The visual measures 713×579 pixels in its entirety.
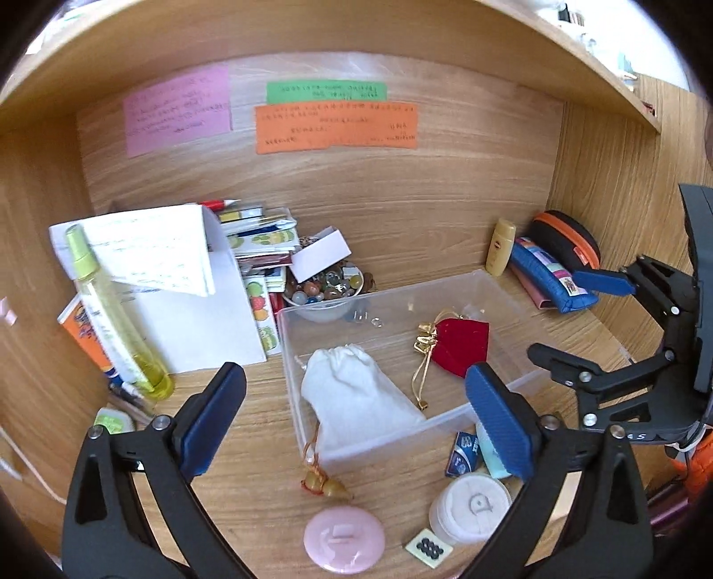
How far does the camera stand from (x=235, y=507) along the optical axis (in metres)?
0.17

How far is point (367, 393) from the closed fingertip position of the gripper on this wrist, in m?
0.10

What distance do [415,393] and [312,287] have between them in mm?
166

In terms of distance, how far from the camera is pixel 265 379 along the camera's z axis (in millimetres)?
289

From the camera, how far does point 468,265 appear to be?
18.90 inches

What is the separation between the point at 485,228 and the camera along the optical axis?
44.3 centimetres

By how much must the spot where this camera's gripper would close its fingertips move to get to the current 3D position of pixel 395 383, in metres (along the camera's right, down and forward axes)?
(0.043, 0.069, 0.154)

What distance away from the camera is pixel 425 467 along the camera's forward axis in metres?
0.21

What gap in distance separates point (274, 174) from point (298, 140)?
0.05 metres

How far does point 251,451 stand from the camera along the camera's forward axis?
0.709ft

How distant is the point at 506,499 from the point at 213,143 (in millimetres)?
467

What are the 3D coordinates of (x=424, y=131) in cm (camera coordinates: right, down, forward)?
(9.3, -21.3, 32.1)

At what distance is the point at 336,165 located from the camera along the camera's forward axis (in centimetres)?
32.5

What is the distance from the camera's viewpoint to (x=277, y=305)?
0.971ft

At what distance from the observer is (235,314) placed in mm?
261

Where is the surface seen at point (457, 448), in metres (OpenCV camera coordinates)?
(0.095, 0.152, 0.214)

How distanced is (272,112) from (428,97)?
0.20 metres

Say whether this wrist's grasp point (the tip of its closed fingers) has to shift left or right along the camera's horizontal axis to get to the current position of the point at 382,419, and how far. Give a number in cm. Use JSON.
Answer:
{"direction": "right", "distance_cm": 2.2}

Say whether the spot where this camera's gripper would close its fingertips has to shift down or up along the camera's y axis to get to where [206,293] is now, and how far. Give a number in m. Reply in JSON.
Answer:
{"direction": "up", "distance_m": 0.030}

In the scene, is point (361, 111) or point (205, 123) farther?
point (361, 111)

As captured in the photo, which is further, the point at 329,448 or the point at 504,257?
the point at 504,257

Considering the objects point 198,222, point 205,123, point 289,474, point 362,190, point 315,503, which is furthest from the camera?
point 362,190

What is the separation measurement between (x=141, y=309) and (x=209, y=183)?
0.17m

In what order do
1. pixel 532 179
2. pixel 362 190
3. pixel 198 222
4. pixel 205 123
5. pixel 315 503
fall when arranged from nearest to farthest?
pixel 198 222 < pixel 315 503 < pixel 205 123 < pixel 362 190 < pixel 532 179

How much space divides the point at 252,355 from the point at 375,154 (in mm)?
295

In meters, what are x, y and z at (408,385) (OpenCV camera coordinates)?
(0.057, 0.107, 0.282)
